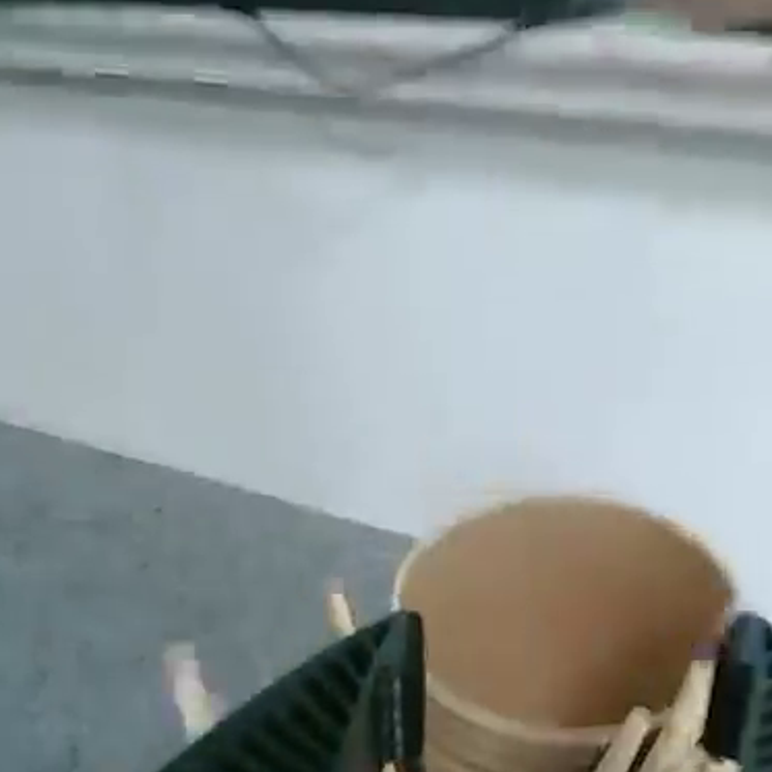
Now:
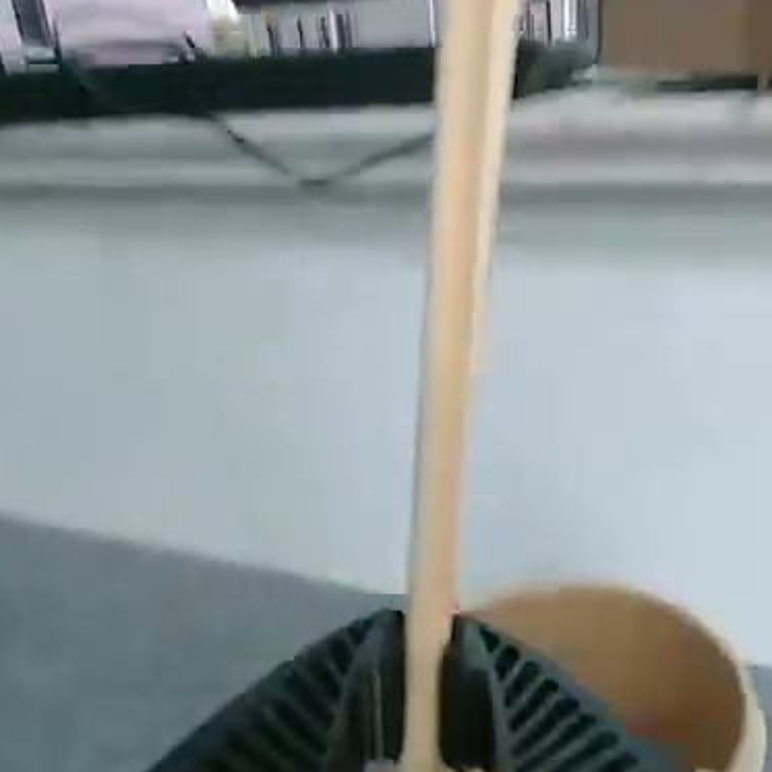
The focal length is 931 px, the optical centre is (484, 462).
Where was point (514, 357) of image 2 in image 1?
[526, 287]
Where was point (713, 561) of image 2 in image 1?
[700, 504]
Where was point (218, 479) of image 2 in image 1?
[216, 387]
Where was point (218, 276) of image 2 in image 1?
[235, 181]
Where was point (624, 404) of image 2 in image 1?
[630, 342]
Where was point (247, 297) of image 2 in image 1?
[263, 204]
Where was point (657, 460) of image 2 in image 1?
[656, 400]
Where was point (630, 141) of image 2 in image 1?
[667, 76]
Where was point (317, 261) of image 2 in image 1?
[338, 174]
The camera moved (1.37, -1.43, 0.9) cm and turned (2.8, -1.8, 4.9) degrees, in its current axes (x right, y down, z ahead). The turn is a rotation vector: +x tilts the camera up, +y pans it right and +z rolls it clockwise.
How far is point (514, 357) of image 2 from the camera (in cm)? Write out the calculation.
Same point in image 1: (526, 287)
Lens distortion: small
Without the rotation = (526, 287) rotated by (-2.8, 1.8, -4.9) degrees = (542, 329)
Shift in x = 542 − 514 = 28 px
Pixels from centre = 542 − 484 = 58 px
Depth = (focal length × move right − pixels from centre × move ahead) / shift = (931 × 1.37 − 58 × 0.9) / 28 = (1275.47 − 52.2) / 28 = 1223.27 / 28 = 43.7 cm
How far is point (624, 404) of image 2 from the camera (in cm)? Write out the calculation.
Same point in image 1: (630, 342)
Lens distortion: small
Without the rotation = (630, 342) rotated by (-2.8, 1.8, -4.9) degrees = (650, 374)
Shift in y = 374 − 404 = -30 px
Pixels from centre = 374 − 462 = -88 px
Depth = (focal length × move down − pixels from centre × move ahead) / shift = (931 × (-1.43) − (-88) × 0.9) / (-30) = (-1331.33 − (-79.2)) / (-30) = -1252.13 / (-30) = 41.7 cm
